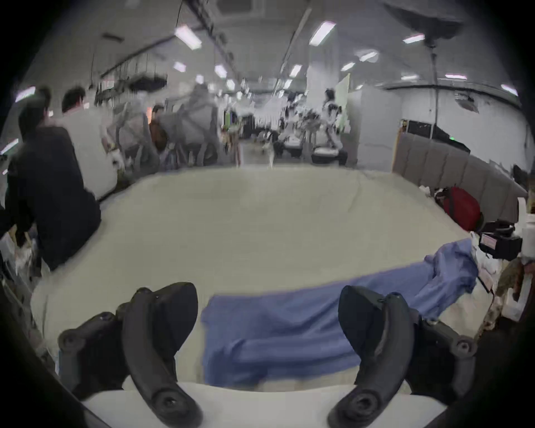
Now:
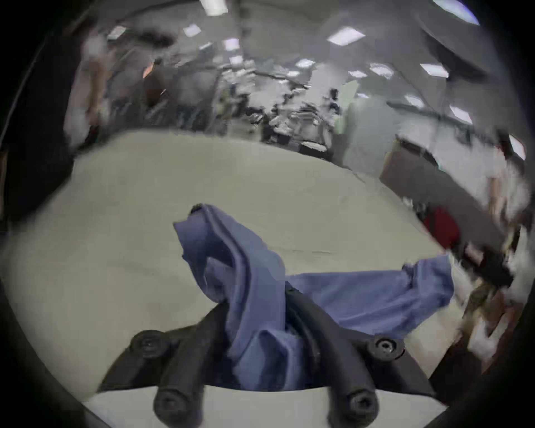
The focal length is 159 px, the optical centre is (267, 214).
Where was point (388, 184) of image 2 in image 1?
[402, 174]
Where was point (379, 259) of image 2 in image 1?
[387, 258]
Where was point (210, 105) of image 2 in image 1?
[216, 136]
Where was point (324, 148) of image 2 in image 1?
[336, 151]
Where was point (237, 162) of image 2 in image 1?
[248, 190]
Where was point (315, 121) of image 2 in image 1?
[321, 126]
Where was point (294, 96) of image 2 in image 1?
[296, 106]
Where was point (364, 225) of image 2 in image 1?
[372, 226]
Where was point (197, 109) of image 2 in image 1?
[203, 145]
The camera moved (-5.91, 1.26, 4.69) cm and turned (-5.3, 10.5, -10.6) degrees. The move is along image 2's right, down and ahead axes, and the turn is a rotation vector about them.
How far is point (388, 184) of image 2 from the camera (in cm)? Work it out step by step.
Same point in image 1: (402, 174)
Lens distortion: too large to triangulate
Depth ≈ 101.6 cm
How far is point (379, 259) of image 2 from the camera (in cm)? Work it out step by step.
Same point in image 1: (387, 258)
Lens distortion: too large to triangulate
Depth ≈ 30.2 cm
